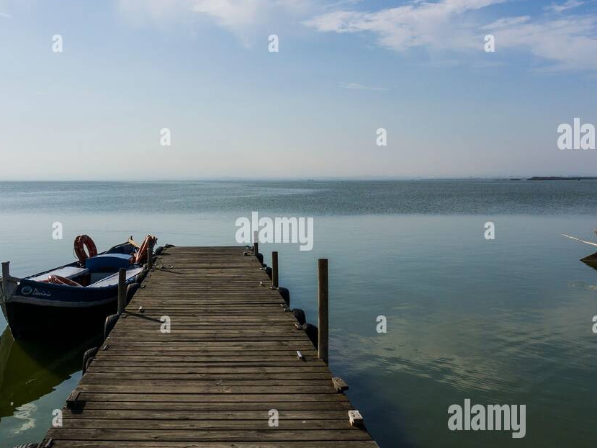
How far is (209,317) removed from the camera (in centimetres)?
1236

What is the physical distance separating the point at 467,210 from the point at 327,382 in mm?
61480

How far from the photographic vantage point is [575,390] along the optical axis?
36.8ft

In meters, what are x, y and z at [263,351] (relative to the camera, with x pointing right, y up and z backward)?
(-0.66, -2.41, -9.81)

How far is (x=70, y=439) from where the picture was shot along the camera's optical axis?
19.7ft

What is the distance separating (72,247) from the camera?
34.8 m

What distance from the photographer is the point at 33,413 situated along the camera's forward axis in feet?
34.7

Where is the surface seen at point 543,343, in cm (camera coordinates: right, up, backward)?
(663, -328, -1446)

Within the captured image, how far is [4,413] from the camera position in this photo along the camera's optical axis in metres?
10.5

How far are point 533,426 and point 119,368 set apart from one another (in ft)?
24.7

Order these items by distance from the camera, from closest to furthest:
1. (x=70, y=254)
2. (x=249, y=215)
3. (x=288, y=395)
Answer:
(x=288, y=395), (x=70, y=254), (x=249, y=215)

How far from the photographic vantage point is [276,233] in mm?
45625

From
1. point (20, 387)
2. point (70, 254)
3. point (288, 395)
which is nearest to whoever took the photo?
point (288, 395)

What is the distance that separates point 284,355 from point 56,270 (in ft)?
42.1

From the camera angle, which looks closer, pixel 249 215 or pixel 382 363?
pixel 382 363

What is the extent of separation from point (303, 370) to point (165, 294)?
7.35m

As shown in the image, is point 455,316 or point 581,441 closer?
point 581,441

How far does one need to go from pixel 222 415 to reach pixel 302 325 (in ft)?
17.5

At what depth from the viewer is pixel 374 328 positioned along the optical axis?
16078mm

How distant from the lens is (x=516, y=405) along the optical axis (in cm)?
1055

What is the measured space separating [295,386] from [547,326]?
1123 centimetres

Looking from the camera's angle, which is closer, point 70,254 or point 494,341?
point 494,341

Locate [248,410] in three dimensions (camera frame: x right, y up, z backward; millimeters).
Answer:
(-691, -2578, -7111)
